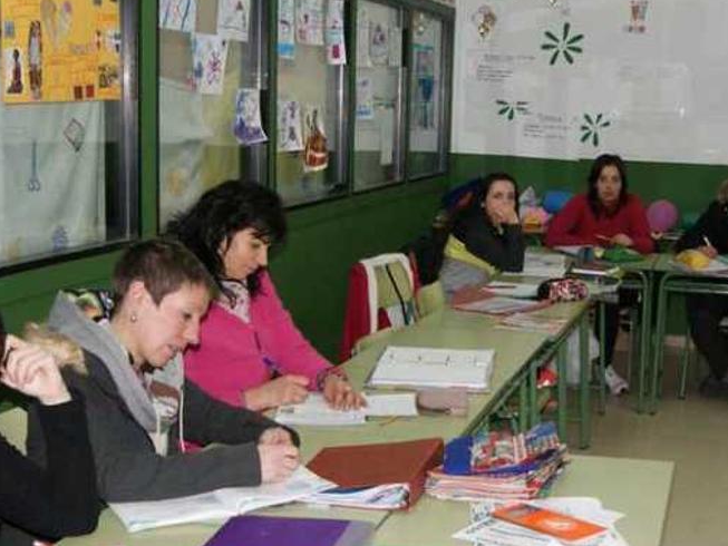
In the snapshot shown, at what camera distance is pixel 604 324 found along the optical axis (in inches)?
275

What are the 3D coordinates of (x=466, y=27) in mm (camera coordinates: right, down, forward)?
(645, -1547, 8564)

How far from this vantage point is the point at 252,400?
3.72 metres

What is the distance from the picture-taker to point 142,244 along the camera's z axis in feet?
9.62

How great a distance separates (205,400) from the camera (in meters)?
3.38

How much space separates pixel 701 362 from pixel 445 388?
448cm

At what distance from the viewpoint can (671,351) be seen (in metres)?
8.37

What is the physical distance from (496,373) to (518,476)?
1.25m

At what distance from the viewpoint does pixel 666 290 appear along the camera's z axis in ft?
22.0

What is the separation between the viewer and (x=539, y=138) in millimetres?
8576

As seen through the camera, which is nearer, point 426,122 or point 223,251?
point 223,251

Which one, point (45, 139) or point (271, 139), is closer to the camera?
point (45, 139)

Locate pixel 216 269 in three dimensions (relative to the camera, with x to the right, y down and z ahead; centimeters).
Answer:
(-41, -1, 388)

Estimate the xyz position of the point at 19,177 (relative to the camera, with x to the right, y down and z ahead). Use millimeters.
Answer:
(-967, -268, 3937)

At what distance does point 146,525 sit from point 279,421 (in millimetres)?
914

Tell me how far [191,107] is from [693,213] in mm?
4277

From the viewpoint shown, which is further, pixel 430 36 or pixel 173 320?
pixel 430 36

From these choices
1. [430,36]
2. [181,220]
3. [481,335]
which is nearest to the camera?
[181,220]

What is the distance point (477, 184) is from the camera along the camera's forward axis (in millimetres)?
6500

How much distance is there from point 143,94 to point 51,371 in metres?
2.18

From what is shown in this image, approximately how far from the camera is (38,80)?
3.85 meters

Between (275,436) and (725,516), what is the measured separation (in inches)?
101

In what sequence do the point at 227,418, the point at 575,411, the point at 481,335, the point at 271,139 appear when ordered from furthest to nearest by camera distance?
the point at 575,411 > the point at 271,139 > the point at 481,335 > the point at 227,418
